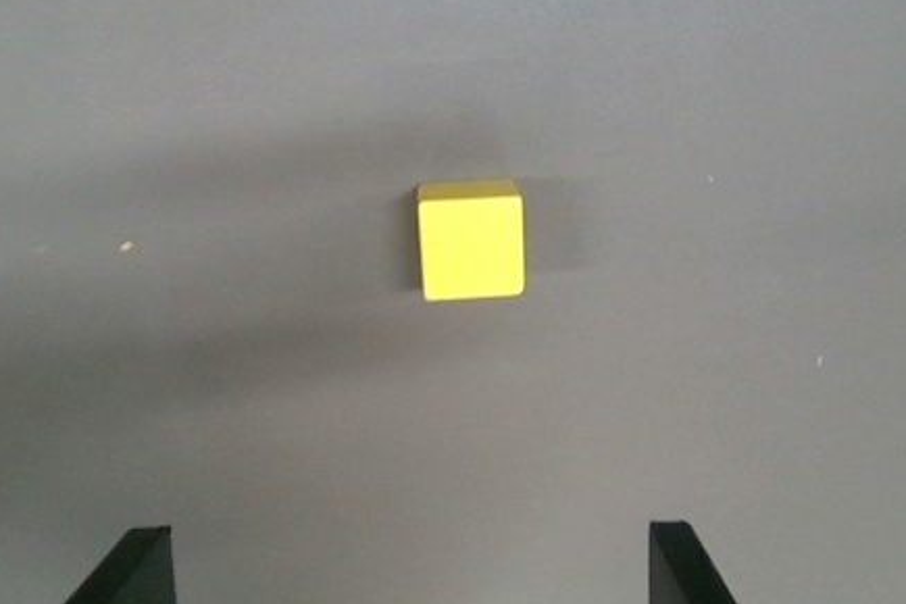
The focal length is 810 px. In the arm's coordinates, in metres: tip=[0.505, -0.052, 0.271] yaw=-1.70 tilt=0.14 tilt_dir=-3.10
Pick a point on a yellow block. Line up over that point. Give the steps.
Yellow block: pixel (471, 242)
Spot straight below the gripper: (426, 245)
Gap right in the image ≈ 0.022 m
Gap up in the image ≈ 0.001 m
Image right, in the arm's axes = (cos(yaw), sin(yaw)) = (cos(-1.70), sin(-1.70)) = (-0.129, -0.992)
Image up, in the arm's axes = (-sin(yaw), cos(yaw)) = (0.992, -0.129)
Move = gap right * image right + gap up * image up = 0.022 * (-0.129, -0.992) + 0.001 * (0.992, -0.129) = (-0.002, -0.022) m
Goal = tip + move = (0.505, -0.052) + (-0.002, -0.022) = (0.503, -0.074) m
Length of the move = sqrt((-0.002)^2 + (-0.022)^2) = 0.022 m
Lined up to begin with (within 0.02 m)? 0.022 >= 0.02, so no
